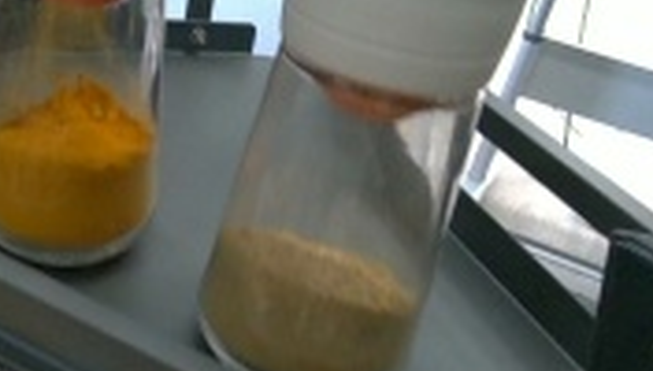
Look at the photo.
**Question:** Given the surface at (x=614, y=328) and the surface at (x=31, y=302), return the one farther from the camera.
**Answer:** The surface at (x=31, y=302)

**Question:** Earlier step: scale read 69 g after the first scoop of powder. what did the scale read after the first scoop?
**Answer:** The scale read 69 g after the first scoop.

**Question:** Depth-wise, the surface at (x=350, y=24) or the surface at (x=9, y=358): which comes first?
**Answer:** The surface at (x=350, y=24)

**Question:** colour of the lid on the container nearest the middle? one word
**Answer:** White

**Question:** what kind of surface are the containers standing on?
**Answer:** They're standing on a flat grey surface, like a shelf or tray.

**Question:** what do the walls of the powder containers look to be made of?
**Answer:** They look like clear glass, though clear plastic is possible.

